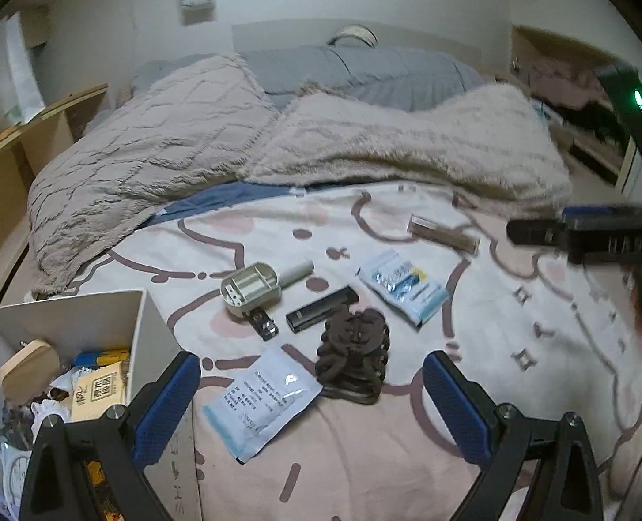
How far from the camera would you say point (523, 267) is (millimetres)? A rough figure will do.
318 millimetres.
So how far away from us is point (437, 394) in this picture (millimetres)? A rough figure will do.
94 millimetres.
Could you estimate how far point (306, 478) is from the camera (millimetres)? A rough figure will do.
161 millimetres.
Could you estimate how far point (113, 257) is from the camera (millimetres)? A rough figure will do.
337 millimetres.
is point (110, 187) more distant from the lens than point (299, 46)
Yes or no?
No.
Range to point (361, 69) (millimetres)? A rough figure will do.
656 millimetres.
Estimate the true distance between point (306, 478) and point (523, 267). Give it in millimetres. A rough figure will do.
380 millimetres.
